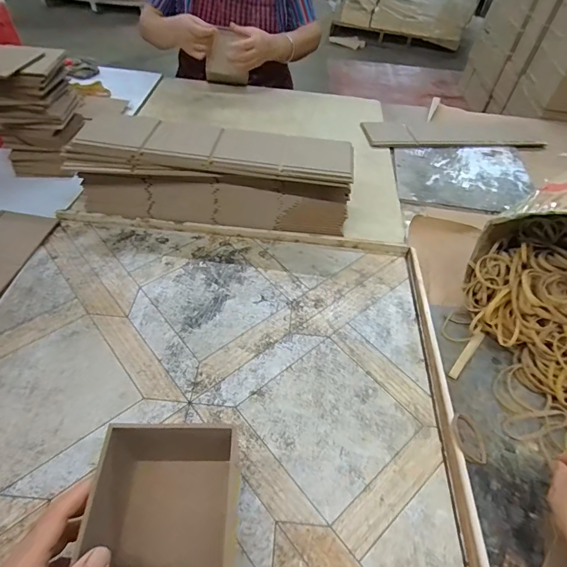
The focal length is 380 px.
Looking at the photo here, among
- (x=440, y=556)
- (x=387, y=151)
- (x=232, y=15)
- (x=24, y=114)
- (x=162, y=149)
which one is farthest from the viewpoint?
(x=232, y=15)

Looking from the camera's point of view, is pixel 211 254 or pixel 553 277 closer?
pixel 553 277

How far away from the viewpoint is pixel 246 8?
1.067 meters

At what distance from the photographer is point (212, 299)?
573mm

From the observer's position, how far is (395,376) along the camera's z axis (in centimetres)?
50.2

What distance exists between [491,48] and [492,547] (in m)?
1.553

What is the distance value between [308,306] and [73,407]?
330mm

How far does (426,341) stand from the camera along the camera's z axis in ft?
1.747

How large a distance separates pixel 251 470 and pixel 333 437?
100 mm

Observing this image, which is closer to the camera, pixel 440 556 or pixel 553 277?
pixel 440 556

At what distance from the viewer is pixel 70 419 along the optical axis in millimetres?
439

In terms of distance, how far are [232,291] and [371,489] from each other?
322 mm

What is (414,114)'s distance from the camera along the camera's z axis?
1014 millimetres

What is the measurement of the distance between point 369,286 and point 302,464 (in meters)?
0.291

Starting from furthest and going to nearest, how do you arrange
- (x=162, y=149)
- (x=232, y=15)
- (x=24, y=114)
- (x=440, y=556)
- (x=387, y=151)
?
(x=232, y=15) → (x=387, y=151) → (x=24, y=114) → (x=162, y=149) → (x=440, y=556)

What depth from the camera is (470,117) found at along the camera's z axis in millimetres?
1022

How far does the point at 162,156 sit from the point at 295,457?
0.478 metres

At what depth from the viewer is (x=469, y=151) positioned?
35.59 inches

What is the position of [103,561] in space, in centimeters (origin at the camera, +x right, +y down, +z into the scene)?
(-12.4, 19.2, 26.4)

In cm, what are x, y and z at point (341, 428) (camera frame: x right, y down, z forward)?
(6.8, 17.2, 45.3)

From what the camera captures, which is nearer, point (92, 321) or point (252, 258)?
point (92, 321)

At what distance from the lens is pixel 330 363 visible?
0.509 meters

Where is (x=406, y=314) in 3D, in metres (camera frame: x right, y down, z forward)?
(0.184, 0.046, 0.571)
